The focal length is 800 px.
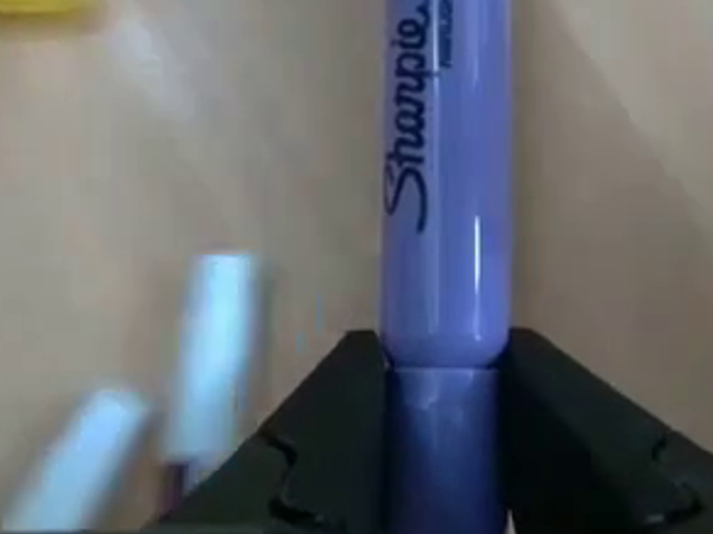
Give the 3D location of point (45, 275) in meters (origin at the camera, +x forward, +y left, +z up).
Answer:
(0.121, 0.047, -0.001)

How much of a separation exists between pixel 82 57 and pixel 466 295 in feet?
0.241

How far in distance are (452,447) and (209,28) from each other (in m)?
0.075

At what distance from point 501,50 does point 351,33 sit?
0.099 ft

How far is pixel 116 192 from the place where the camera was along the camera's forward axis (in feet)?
0.401

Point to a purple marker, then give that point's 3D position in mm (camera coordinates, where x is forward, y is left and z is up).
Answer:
(444, 153), at (99, -11, 14)

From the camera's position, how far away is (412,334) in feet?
0.320

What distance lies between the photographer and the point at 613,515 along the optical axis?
0.064m

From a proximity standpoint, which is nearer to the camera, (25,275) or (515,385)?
(515,385)

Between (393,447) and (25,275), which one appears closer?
(393,447)

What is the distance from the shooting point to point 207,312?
114 millimetres

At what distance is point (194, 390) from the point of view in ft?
0.371

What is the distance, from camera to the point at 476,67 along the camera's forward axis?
0.099 metres

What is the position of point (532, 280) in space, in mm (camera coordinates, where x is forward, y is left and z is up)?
(117, -26, -2)

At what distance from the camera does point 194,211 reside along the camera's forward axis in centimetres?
12.1

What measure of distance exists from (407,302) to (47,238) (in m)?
0.059

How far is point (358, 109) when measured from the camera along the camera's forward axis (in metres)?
0.122
